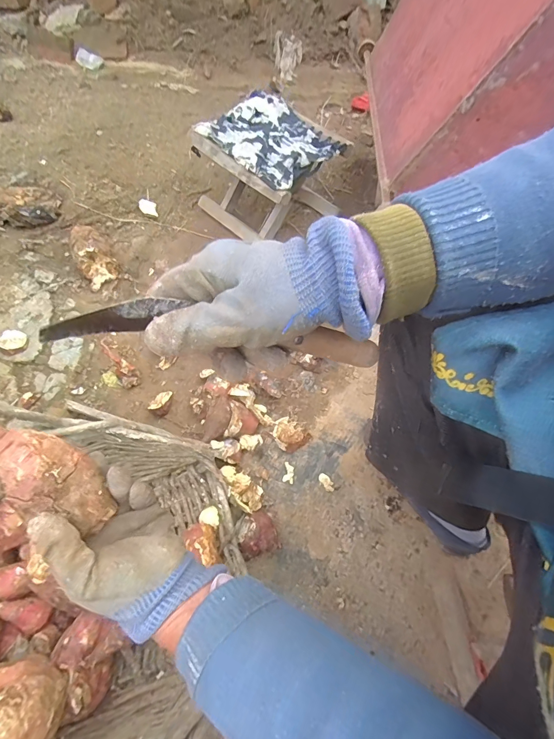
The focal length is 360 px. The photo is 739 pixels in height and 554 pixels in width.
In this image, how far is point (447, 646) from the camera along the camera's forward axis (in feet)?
1.687

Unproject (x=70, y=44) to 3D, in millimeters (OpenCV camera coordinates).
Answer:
(-854, -1347, 1511)

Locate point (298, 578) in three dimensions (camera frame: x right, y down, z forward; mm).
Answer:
(33, 324, 565)

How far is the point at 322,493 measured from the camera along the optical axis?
61.8cm

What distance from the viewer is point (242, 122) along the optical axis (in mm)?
762

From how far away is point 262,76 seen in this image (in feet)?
4.841

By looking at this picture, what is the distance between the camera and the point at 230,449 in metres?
0.624

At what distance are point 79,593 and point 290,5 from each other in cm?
190.4

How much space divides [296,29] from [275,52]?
0.343ft

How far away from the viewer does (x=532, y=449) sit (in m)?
0.247

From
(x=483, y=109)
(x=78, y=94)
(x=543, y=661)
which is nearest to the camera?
(x=543, y=661)

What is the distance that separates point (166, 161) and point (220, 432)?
0.777 metres

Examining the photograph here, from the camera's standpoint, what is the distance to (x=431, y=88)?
0.594 meters

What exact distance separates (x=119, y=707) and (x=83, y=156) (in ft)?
3.679

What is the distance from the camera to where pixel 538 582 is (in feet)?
0.797

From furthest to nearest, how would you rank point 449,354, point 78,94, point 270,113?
point 78,94 → point 270,113 → point 449,354

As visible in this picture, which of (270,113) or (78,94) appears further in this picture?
(78,94)

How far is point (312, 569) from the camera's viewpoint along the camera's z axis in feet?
1.867

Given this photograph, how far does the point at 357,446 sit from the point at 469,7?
27.72 inches

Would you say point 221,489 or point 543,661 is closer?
point 543,661

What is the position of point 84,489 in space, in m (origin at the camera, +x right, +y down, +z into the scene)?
(-0.156, 0.098, 0.296)

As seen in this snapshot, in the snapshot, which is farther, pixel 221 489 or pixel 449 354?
pixel 221 489

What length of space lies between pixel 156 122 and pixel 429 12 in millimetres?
709
